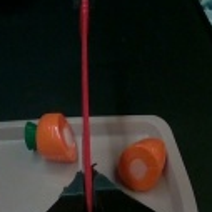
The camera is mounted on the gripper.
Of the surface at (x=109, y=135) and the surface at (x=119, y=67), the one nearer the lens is the surface at (x=109, y=135).
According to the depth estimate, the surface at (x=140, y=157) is 24.6 cm from the camera.
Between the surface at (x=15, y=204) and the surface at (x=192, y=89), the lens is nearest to the surface at (x=15, y=204).
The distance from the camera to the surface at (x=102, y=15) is 41.2 cm.
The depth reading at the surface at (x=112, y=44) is 37.7 cm.
